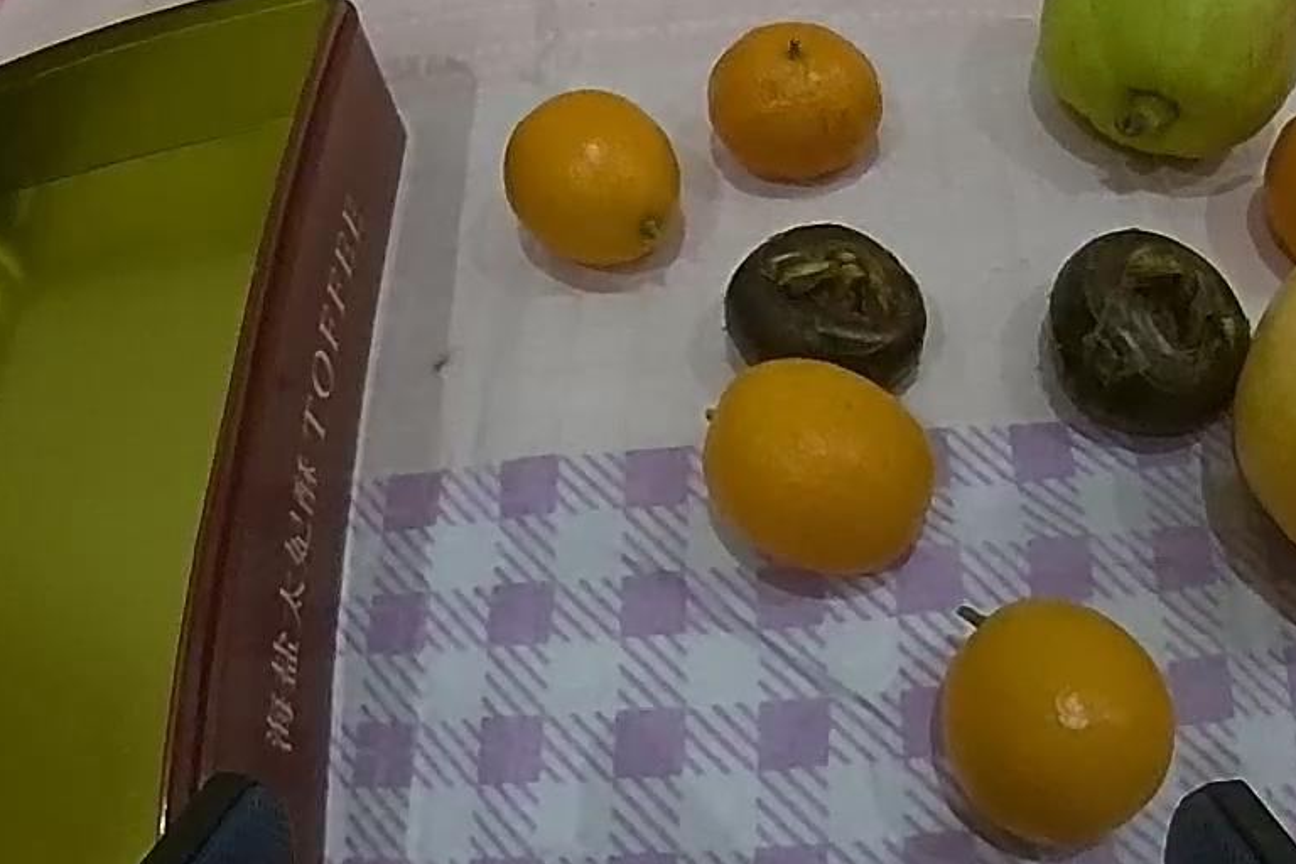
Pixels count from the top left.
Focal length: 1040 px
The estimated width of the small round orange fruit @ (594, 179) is 1.4 in.
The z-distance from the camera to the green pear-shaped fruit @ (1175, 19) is 7.4 in.
